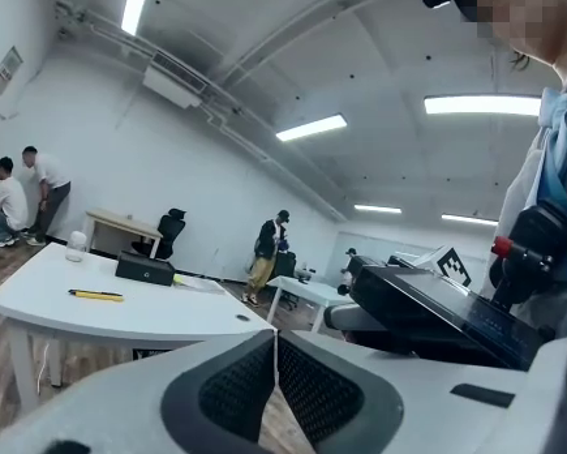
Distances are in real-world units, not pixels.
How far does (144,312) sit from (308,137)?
171.96 inches

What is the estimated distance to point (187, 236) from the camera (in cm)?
339.7

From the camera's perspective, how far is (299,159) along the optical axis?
486.3 cm

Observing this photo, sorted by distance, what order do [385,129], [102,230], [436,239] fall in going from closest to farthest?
[102,230], [385,129], [436,239]

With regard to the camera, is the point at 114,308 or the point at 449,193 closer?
the point at 114,308

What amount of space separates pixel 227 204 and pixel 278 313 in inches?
92.12

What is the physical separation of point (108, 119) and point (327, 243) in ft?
21.275

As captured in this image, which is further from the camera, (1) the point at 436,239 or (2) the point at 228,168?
(1) the point at 436,239

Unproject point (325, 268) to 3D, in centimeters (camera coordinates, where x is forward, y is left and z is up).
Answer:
(668.6, -145.4, -142.1)

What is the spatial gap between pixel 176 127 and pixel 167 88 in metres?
0.719

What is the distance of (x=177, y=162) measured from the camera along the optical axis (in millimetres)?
3092

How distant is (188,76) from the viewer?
222.7 cm

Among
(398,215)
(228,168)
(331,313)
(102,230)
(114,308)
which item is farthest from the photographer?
(398,215)

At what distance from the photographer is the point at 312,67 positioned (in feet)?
7.703

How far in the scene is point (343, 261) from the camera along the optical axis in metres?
6.001

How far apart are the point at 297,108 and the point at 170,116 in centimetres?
226.4

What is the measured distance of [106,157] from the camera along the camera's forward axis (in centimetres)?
227.2

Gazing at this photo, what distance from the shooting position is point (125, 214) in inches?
102.71

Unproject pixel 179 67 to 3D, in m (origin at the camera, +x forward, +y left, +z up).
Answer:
(2.067, 1.385, 2.203)

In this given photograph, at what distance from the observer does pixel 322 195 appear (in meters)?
5.709

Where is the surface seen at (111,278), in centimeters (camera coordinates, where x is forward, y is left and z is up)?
(56.2, 62.9, -18.5)

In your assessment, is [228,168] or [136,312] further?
[228,168]

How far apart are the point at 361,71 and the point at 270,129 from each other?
1.617 meters
